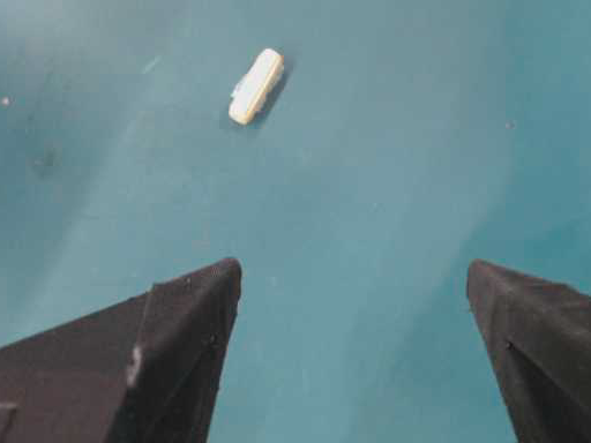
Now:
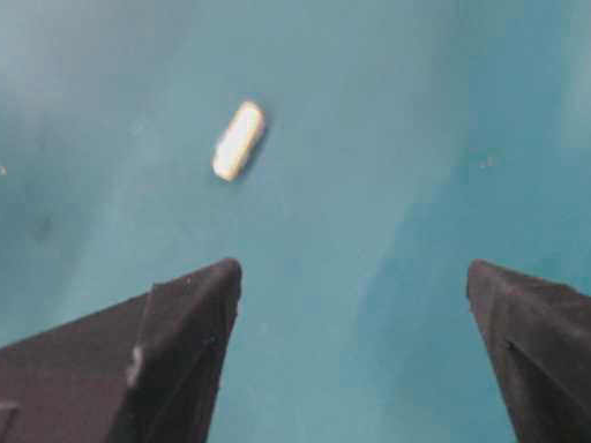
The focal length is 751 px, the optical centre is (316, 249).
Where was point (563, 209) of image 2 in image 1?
[589, 176]
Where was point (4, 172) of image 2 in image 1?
[7, 103]
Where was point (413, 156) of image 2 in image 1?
[436, 112]
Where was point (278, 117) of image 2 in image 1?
[298, 63]
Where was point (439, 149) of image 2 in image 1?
[463, 107]
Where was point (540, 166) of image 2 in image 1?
[567, 130]
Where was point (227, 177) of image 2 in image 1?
[242, 120]
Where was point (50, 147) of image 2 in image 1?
[57, 81]
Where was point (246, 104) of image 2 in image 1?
[266, 50]
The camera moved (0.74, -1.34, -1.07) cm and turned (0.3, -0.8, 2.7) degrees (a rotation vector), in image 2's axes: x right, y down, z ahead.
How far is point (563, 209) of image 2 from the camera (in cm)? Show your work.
In image 1: (589, 176)
Lens distortion: small
Without the rotation = (589, 176) rotated by (-0.3, 0.8, -2.7) degrees = (597, 167)
Disparity in y = 167 - 209 = -42 px
Pixels from centre = 167 - 249 = -82 px
Depth = (focal length * move down - pixels from centre * move ahead) / disparity = (751 * (-1.34) - (-82) * (-1.07)) / (-42) = (-1006.34 - 87.74) / (-42) = -1094.08 / (-42) = 26.0 cm
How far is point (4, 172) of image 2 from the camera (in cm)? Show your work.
In image 1: (7, 103)
Lens distortion: small
Without the rotation = (7, 103) rotated by (-0.3, 0.8, -2.7) degrees = (13, 122)
Disparity in y = 122 - 172 = -50 px
Pixels from centre = 122 - 249 = -127 px
Depth = (focal length * move down - pixels from centre * move ahead) / disparity = (751 * (-1.34) - (-127) * (-1.07)) / (-50) = (-1006.34 - 135.89) / (-50) = -1142.23 / (-50) = 22.8 cm
